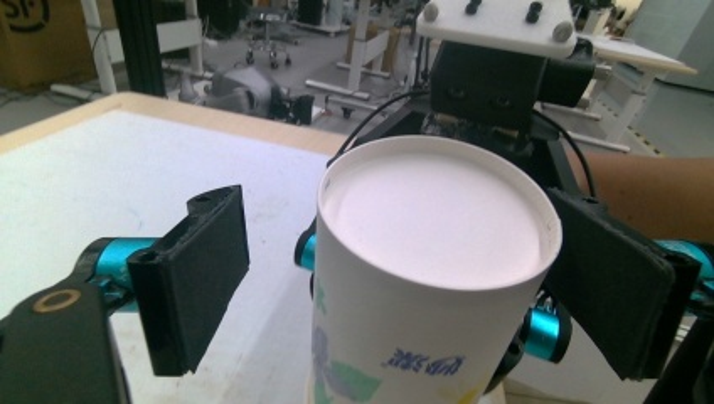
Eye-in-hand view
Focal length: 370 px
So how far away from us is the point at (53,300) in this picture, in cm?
6.2
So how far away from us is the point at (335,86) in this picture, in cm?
279.1
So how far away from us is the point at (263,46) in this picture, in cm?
328.3
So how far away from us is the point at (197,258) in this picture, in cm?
7.8
